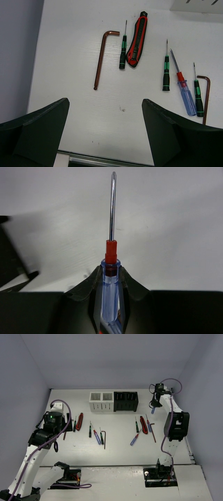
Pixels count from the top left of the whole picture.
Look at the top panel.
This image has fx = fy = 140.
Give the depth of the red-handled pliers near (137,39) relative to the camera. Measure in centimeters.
37.3 centimeters
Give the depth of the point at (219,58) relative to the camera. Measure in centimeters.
36.5 centimeters
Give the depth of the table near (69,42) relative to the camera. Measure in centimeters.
40.8 centimeters
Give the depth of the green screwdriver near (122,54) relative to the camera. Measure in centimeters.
37.8 centimeters
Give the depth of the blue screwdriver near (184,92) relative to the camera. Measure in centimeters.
35.8 centimeters
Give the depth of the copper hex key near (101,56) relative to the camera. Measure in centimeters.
39.2 centimeters
